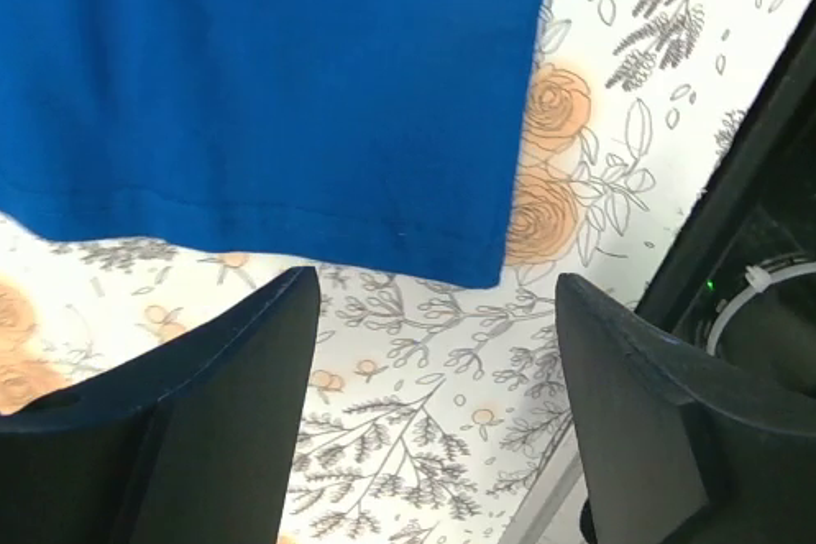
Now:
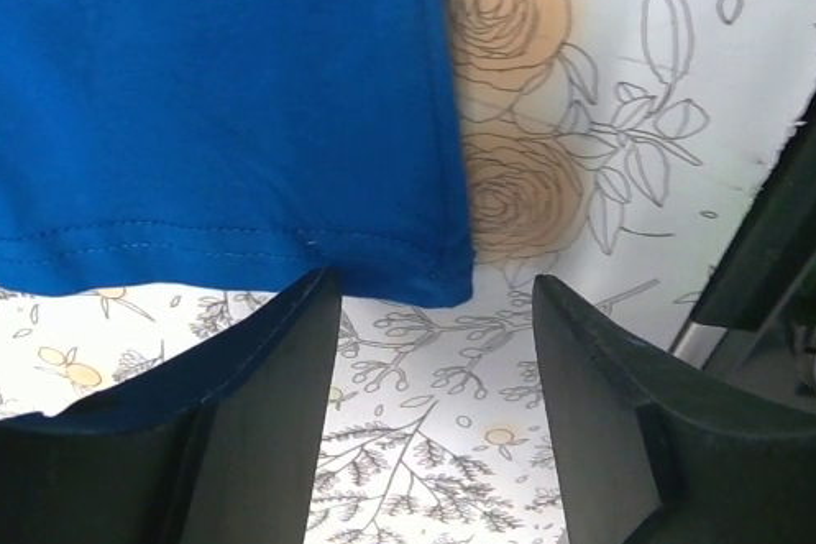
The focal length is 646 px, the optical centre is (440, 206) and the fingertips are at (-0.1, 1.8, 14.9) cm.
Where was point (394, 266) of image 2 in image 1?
[453, 257]
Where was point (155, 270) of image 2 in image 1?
[285, 242]
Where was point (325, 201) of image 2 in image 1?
[420, 205]
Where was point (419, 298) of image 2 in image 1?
[465, 281]
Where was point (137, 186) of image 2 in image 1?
[299, 179]
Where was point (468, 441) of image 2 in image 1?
[458, 419]
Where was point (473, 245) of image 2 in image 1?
[505, 249]
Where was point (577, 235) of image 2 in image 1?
[568, 250]
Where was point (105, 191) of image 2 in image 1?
[272, 180]
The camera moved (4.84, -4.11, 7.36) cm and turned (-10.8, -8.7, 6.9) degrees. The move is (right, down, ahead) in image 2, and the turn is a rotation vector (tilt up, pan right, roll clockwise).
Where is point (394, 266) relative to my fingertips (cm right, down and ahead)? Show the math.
Match in image 1: (453, 257)
Lens distortion: small
Corrected for the turn = (453, 257) rotated by (10.8, 8.7, -6.9) degrees = (551, 127)
Parallax in x = 551 - 394 = 157 px
Pixels from centre = 551 - 440 = 111 px
Depth = (focal length · move right - pixels from centre · move ahead) / parallax = (646 · 4.84 - 111 · 7.36) / 157 = (3126.64 - 816.96) / 157 = 2309.68 / 157 = 14.7 cm
Right of the camera = (x - centre x) · depth / focal length = (394 - 440) · 14.7 / 646 = -1.0 cm
Down from the camera = (y - centre y) · depth / focal length = (266 - 206) · 14.7 / 646 = 1.4 cm
From the fingertips = (right, down, depth) - fingertips = (-1.0, 1.4, 14.7) - (-0.1, 1.8, 14.9) = (-0.9, -0.4, -0.2) cm
Would closing now pinch that exact spot? yes
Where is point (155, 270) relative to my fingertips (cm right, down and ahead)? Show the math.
Match in image 1: (285, 242)
Lens distortion: small
Corrected for the turn = (285, 242) rotated by (10.8, 8.7, -6.9) degrees = (383, 133)
Parallax in x = 383 - 155 = 228 px
Pixels from centre = 383 - 440 = -57 px
Depth = (focal length · move right - pixels from centre · move ahead) / parallax = (646 · 4.84 - (-57) · 7.36) / 228 = (3126.64 - (-419.52)) / 228 = 3546.16 / 228 = 15.6 cm
Right of the camera = (x - centre x) · depth / focal length = (155 - 440) · 15.6 / 646 = -6.9 cm
Down from the camera = (y - centre y) · depth / focal length = (270 - 206) · 15.6 / 646 = 1.5 cm
From the fingertips = (right, down, depth) - fingertips = (-6.9, 1.5, 15.6) - (-0.1, 1.8, 14.9) = (-6.8, -0.3, 0.7) cm
Would closing now pinch that exact spot? no
